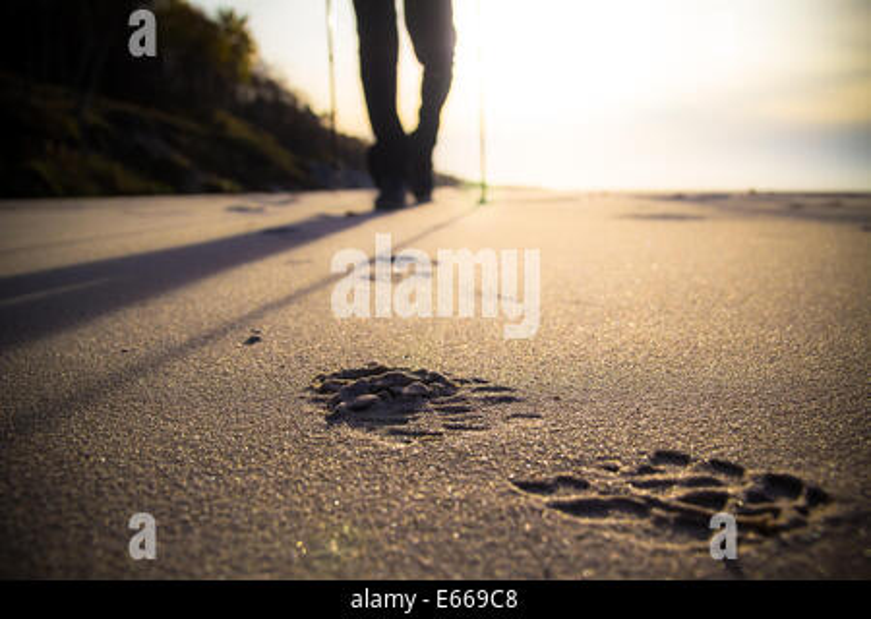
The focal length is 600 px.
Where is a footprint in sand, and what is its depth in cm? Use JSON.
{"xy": [682, 494], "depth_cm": 24.7}
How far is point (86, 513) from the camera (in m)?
0.24
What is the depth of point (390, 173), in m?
1.19
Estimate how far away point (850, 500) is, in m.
0.24
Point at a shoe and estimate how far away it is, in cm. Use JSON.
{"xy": [419, 169], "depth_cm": 140.4}
